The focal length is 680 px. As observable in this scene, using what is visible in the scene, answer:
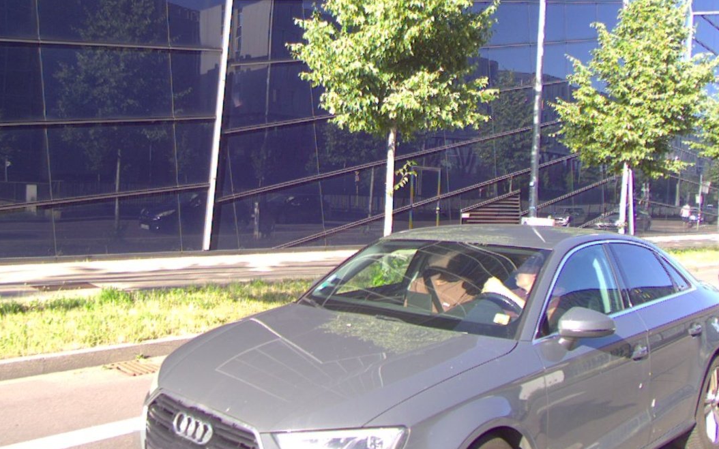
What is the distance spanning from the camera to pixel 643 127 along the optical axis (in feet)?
58.6

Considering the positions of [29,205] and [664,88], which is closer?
[29,205]

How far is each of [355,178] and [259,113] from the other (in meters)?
3.55

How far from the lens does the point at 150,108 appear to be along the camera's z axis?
41.2 feet

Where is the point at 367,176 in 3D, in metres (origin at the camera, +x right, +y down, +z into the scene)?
(0.15, -1.19, 17.58)

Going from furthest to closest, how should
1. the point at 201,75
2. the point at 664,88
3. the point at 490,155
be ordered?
1. the point at 490,155
2. the point at 664,88
3. the point at 201,75

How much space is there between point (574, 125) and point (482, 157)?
2.93m

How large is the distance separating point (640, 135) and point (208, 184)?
34.3ft

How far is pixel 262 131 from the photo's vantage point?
14.8 m

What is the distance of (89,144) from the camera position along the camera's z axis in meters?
11.6

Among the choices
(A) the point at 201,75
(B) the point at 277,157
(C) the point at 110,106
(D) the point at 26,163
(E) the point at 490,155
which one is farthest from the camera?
(E) the point at 490,155

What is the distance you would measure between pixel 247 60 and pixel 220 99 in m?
1.14

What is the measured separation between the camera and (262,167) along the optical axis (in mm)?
14829

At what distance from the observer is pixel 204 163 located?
13.7 meters

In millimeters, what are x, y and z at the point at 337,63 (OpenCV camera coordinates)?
(-341, -2284, 9978)

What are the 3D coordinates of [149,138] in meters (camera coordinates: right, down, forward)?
(-4.04, -1.60, 12.60)

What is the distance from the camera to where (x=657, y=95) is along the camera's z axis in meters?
19.0

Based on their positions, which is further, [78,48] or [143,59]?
[143,59]

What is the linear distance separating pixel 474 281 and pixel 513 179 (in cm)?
1919

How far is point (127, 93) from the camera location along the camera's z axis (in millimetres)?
12116

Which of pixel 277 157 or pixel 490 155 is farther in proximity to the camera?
pixel 490 155

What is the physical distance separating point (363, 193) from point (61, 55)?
8.47m

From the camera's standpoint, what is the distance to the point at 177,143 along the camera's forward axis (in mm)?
13105
